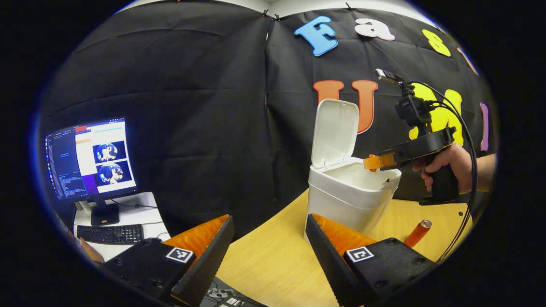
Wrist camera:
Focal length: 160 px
Checking the white bin located at (x=347, y=200) against the spot at pixel (x=185, y=116), the one with less depth is the white bin located at (x=347, y=200).
The spot at pixel (x=224, y=93) appears at a camera distance of 25.8 inches.
In this image, the depth of the spot at pixel (x=334, y=152) is roughly 15.7 inches.
From the viewpoint of this photo, the spot at pixel (x=154, y=166) is 20.9 inches away.
